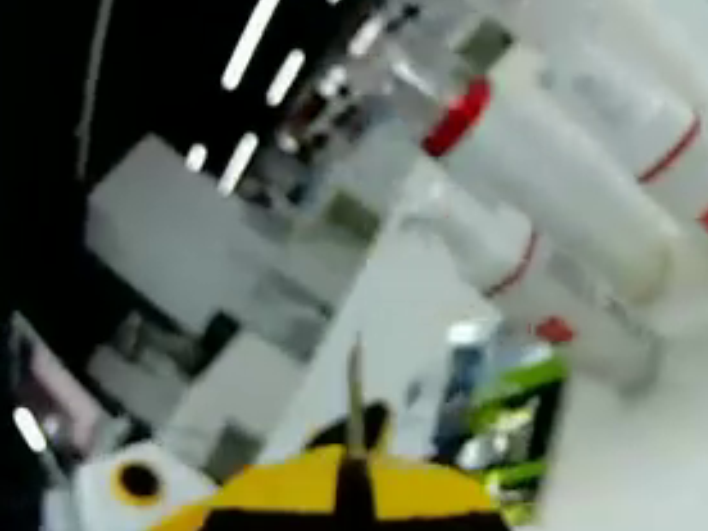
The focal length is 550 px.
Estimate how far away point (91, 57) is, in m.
3.462
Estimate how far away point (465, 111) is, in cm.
17.7
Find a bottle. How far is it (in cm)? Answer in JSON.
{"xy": [506, 257], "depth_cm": 20.2}
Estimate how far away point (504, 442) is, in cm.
26.2
